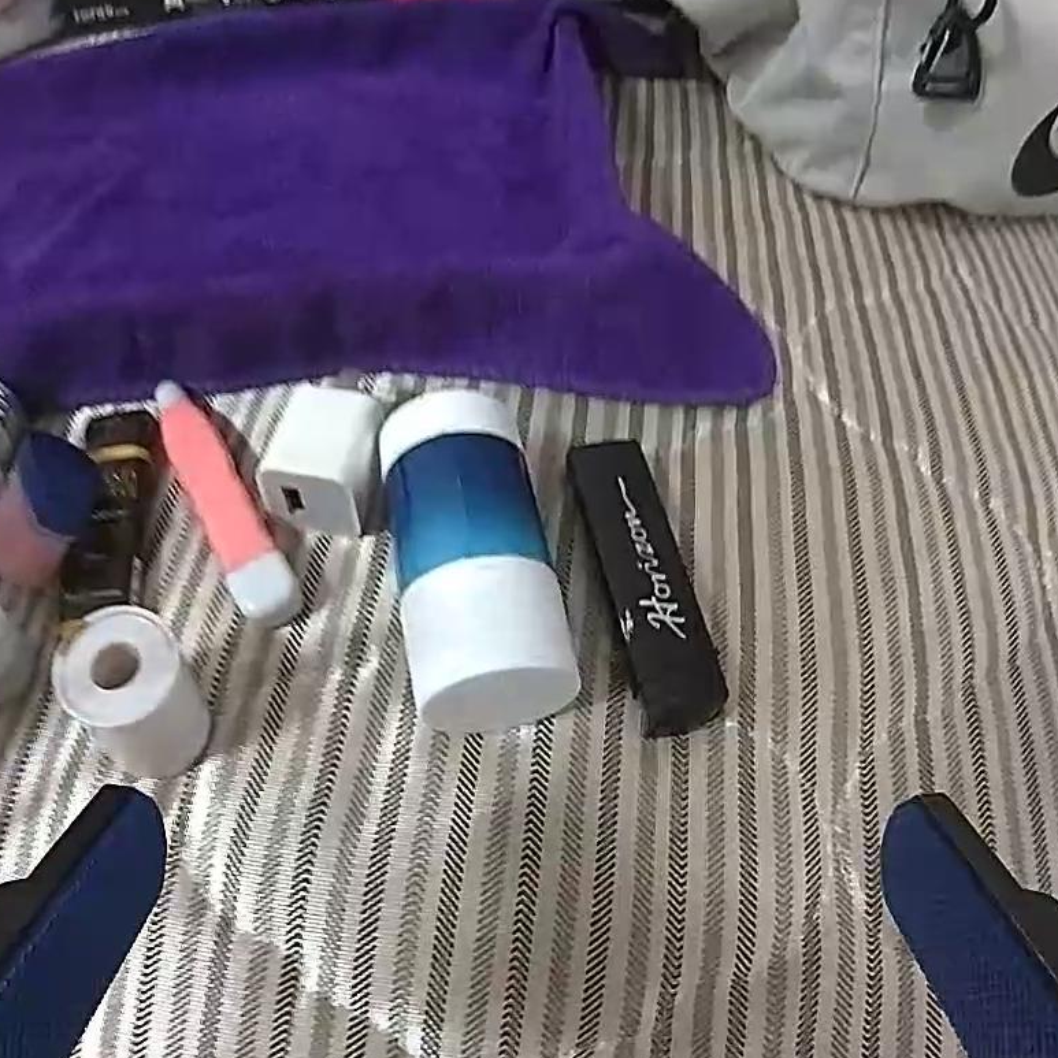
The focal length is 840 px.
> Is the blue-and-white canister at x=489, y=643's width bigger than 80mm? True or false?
false
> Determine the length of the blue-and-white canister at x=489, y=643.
~80mm
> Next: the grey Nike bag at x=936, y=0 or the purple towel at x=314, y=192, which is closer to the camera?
the grey Nike bag
